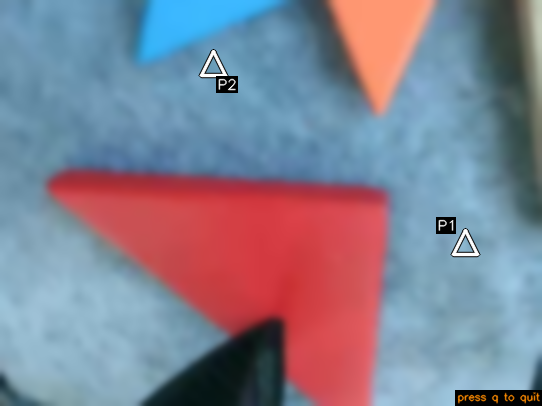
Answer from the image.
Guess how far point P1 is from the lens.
Somewhere near 11.1 centimeters.

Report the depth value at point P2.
Roughly 10.1 centimeters.

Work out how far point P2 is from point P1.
Best guess: 6.2 centimeters.

